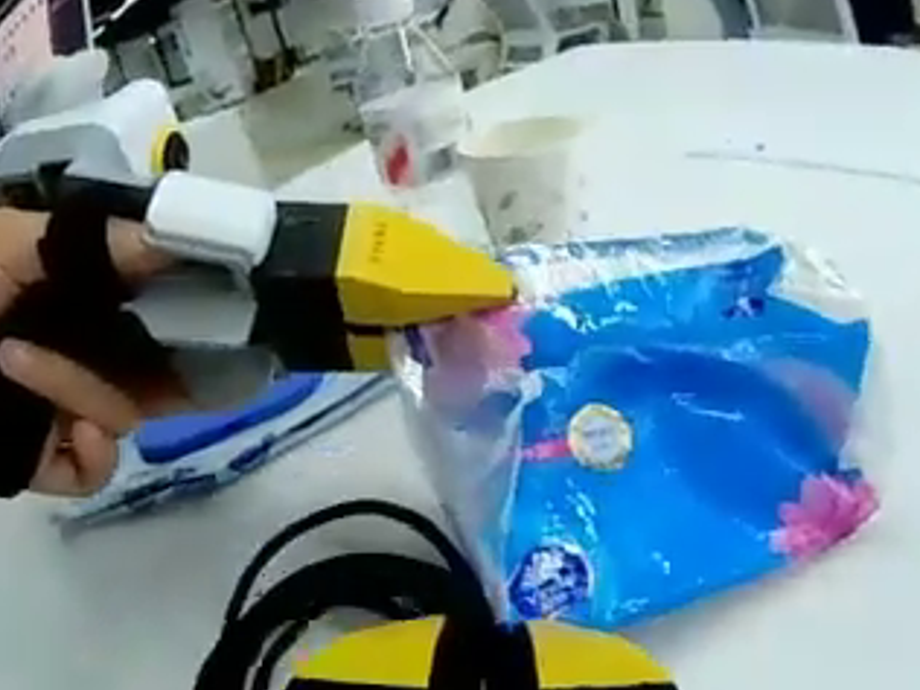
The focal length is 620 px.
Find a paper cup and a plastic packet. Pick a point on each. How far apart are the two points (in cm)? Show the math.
Paper cup: pixel (522, 164), depth ≈ 28.6 cm
Plastic packet: pixel (633, 435), depth ≈ 15.5 cm
Difference in the image plane ≈ 11.3 cm
Depth difference = 28.6 - 15.5 = 13.1 cm
Total distance = sqrt(difference in the image plane^2 + depth difference^2) = sqrt(11.3^2 + 13.1^2) = 17.3 cm
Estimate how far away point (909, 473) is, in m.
0.173
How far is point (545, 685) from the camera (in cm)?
8.5
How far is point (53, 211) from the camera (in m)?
0.137
